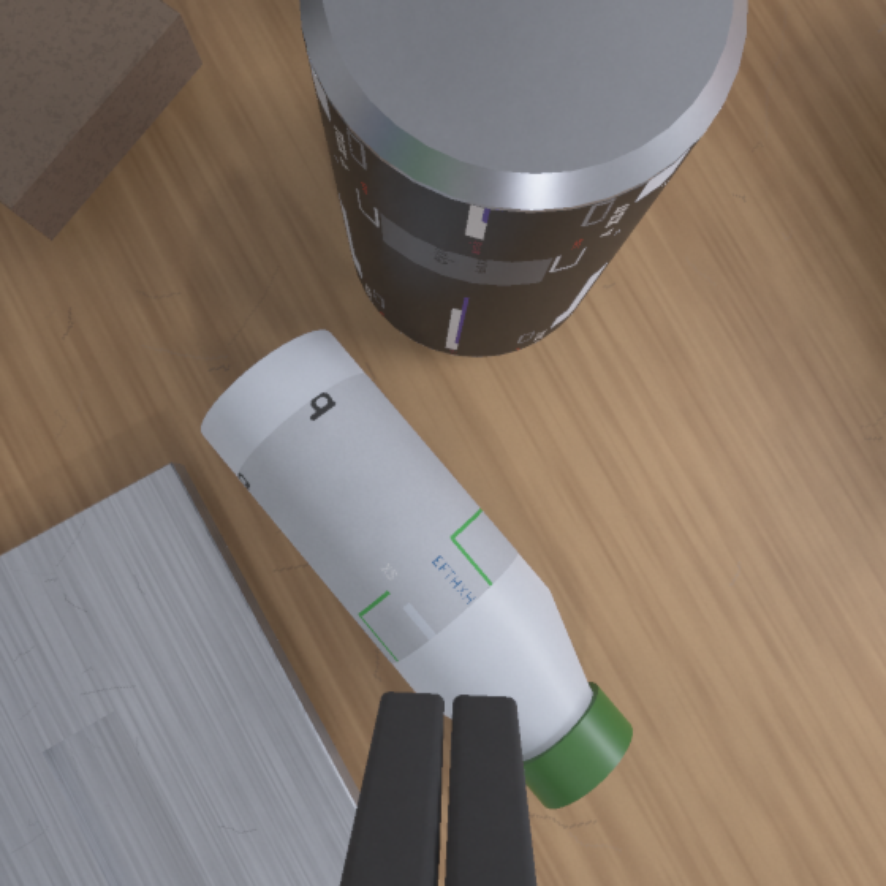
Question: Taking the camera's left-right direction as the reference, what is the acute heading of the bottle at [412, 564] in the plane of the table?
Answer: 50°

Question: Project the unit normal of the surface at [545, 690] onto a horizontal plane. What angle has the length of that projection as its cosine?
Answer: 67°

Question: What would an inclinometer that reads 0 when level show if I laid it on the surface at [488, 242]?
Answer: 90°

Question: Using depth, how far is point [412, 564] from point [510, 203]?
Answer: 8.8 cm

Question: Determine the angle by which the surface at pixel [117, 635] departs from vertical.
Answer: 90°

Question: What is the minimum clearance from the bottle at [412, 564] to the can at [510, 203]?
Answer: 1.6 cm

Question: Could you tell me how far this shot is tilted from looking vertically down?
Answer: 7°

